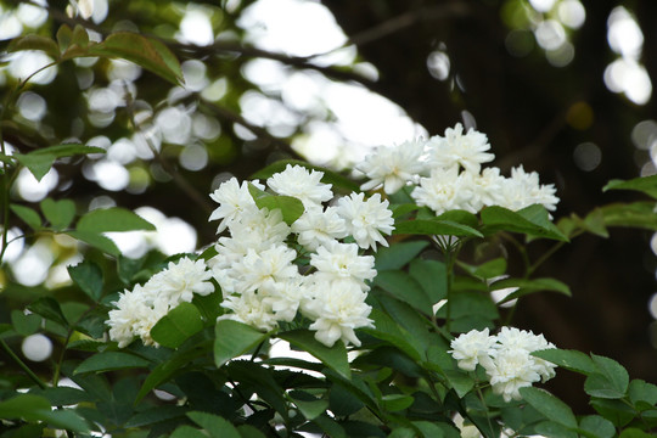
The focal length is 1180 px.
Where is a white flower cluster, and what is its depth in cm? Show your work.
Position in the image: (454, 174)
Edges: (359, 164), (554, 191)
Size in pixels = sqrt((554 - 359)**2 + (191 - 164)**2) = 197 px
Real size ~ 9.8 cm
Depth = focal length * real size / size in pixels = 1180 * 9.8 / 197 = 58.7 cm
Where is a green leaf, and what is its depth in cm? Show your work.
Position in the image: (297, 162)
Edges: (251, 175), (358, 185)
Size in pixels = sqrt((358 - 251)**2 + (185 - 175)**2) = 107 px
Real size ~ 5.3 cm
Depth = focal length * real size / size in pixels = 1180 * 5.3 / 107 = 58.4 cm
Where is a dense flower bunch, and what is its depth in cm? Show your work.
Position in the image: (273, 263)
Edges: (110, 312), (392, 229)
Size in pixels = sqrt((392 - 110)**2 + (312 - 229)**2) = 294 px
Real size ~ 12.5 cm
Depth = focal length * real size / size in pixels = 1180 * 12.5 / 294 = 50.2 cm
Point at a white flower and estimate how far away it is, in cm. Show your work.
Position in the image: (393, 166)
Edges: (360, 186), (424, 152)
Size in pixels = sqrt((424 - 360)**2 + (186 - 152)**2) = 72 px
Real size ~ 3.6 cm
Depth = focal length * real size / size in pixels = 1180 * 3.6 / 72 = 59.0 cm
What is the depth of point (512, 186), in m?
0.60
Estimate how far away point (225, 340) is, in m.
0.45
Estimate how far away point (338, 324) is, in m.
0.47
